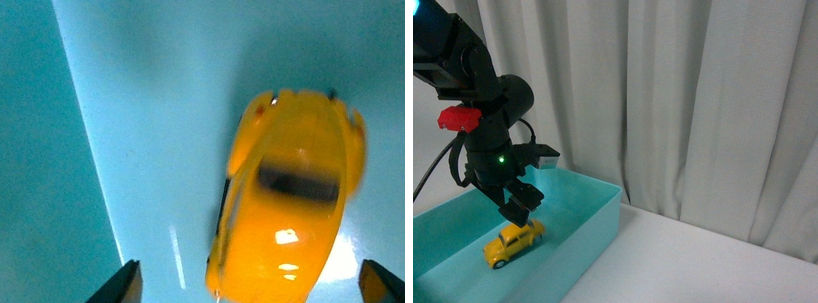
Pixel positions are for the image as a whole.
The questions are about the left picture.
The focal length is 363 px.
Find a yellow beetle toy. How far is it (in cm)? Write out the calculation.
Location: (286, 202)
Edge pixels: (225, 188), (342, 213)
Apparent span = sqrt((342 - 225)^2 + (213 - 188)^2) = 120 px
Physical span ≈ 4.0 cm
Distance = focal length * physical span / apparent span = 363 * 4.0 / 120 = 12.1 cm
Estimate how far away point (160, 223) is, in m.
0.177
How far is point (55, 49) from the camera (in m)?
0.146
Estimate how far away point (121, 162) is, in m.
0.168
